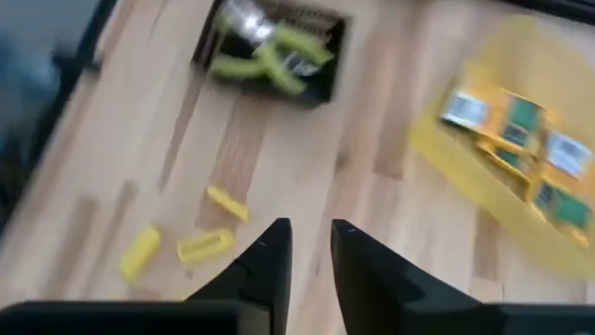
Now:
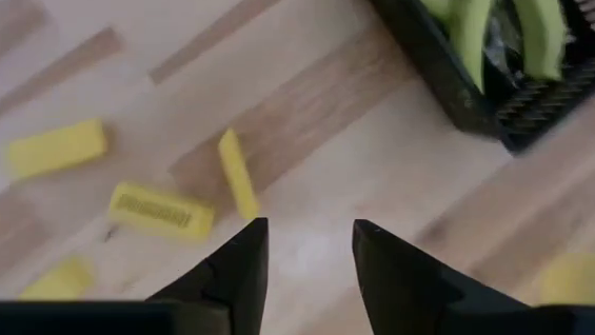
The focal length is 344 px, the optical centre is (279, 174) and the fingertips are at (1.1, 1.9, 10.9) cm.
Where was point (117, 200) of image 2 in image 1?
[181, 252]
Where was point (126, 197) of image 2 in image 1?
[184, 248]
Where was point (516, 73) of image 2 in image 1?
[317, 68]
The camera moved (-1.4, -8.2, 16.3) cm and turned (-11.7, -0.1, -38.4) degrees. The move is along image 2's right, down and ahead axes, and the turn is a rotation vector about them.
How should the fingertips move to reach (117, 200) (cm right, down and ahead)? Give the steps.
Match in image 1: (181, 252)
Lens distortion: small
Corrected for the turn = (181, 252) rotated by (11.7, 0.1, 38.4) degrees = (178, 109)
Shift in y = 109 - 200 = -91 px
Pixels from centre = 109 - 174 = -65 px
Depth = (focal length * move down - pixels from centre * move ahead) / shift = (344 * (-8.2) - (-65) * 16.3) / (-91) = (-2820.8 - (-1059.5)) / (-91) = -1761.3 / (-91) = 19.4 cm
Right of the camera = (x - centre x) * depth / focal length = (117 - 279) * 19.4 / 344 = -9.1 cm
Down from the camera = (y - centre y) * depth / focal length = (200 - 174) * 19.4 / 344 = 1.5 cm
Offset = (right, down, depth) - fingertips = (-9.1, 1.5, 19.4) - (1.1, 1.9, 10.9) = (-10.2, -0.4, 8.5) cm
Between the fingers? no
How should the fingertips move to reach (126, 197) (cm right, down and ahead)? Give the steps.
Match in image 1: (184, 248)
Lens distortion: small
Corrected for the turn = (184, 248) rotated by (11.7, 0.1, 38.4) degrees = (182, 108)
Shift in y = 108 - 197 = -89 px
Pixels from centre = 108 - 174 = -66 px
Depth = (focal length * move down - pixels from centre * move ahead) / shift = (344 * (-8.2) - (-66) * 16.3) / (-89) = (-2820.8 - (-1075.8)) / (-89) = -1745 / (-89) = 19.6 cm
Right of the camera = (x - centre x) * depth / focal length = (126 - 279) * 19.6 / 344 = -8.7 cm
Down from the camera = (y - centre y) * depth / focal length = (197 - 174) * 19.6 / 344 = 1.3 cm
Offset = (right, down, depth) - fingertips = (-8.7, 1.3, 19.6) - (1.1, 1.9, 10.9) = (-9.8, -0.6, 8.7) cm
Between the fingers? no
